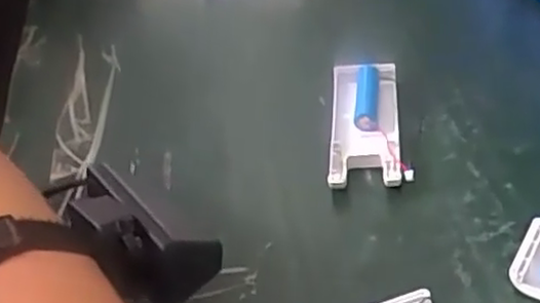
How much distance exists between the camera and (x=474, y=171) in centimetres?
37.4

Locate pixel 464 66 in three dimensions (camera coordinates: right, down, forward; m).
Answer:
(0.127, -0.056, 0.447)

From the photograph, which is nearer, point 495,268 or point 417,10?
point 495,268

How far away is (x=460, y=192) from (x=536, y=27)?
16.0cm

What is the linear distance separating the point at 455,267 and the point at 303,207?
8.7cm

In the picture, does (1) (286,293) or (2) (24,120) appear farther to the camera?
(2) (24,120)

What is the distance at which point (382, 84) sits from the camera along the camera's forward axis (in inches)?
17.26

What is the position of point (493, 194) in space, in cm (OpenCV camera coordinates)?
(11.8, 2.3, 36.1)

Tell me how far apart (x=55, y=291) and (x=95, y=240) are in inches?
1.13

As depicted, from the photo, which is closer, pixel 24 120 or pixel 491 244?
pixel 491 244

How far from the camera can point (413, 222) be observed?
35.7 centimetres

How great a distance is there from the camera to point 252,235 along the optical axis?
363mm

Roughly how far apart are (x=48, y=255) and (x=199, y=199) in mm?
127

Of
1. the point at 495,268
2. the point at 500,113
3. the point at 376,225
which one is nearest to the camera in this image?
the point at 495,268

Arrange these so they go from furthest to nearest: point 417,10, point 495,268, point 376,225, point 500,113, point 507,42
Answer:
point 417,10
point 507,42
point 500,113
point 376,225
point 495,268

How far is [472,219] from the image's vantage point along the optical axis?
351 mm

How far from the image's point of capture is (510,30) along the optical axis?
460 millimetres

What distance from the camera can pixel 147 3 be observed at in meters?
0.565

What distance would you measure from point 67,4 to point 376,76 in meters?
0.271

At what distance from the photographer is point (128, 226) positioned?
0.948ft

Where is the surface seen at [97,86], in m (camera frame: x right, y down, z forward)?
(-0.114, -0.043, 0.489)

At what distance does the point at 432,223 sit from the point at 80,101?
25.0cm

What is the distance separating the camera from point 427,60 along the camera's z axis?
18.10 inches
